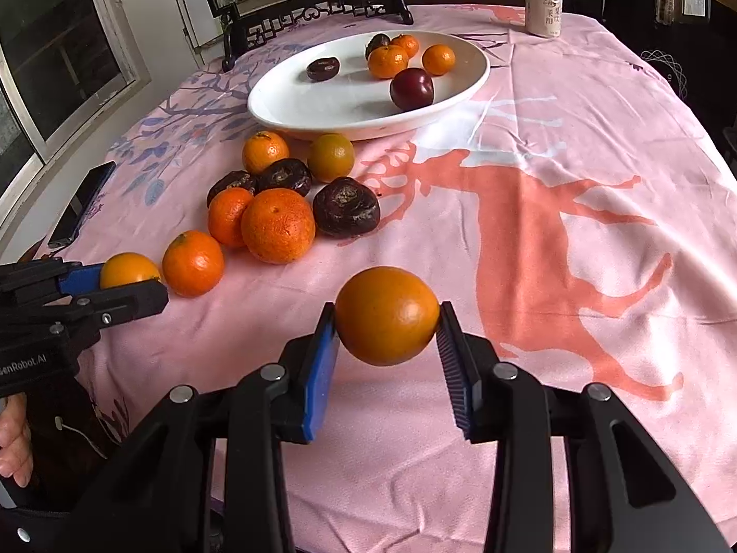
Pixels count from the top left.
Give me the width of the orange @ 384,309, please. 3.6 centimeters
